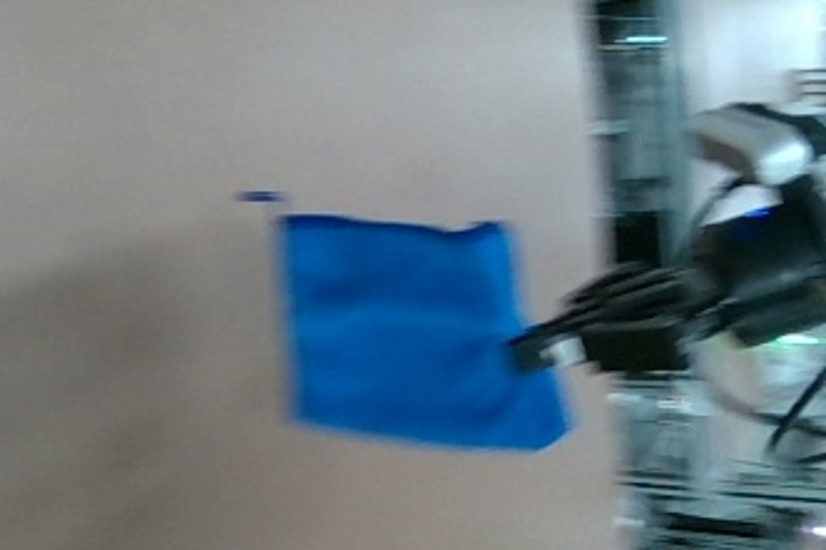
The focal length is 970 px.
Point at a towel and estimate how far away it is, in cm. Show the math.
Pixel: (401, 312)
Opposite edges: (419, 440), (430, 226)
Apparent size = √((430 − 419)² + (440 − 226)²) = 214 px
Physical size ≈ 12.1 cm
Distance = focal length × physical size / apparent size = 970 × 12.1 / 214 = 54.8 cm
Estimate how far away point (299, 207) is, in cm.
82.5
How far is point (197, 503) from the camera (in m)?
0.713
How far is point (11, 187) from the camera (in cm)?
57.5
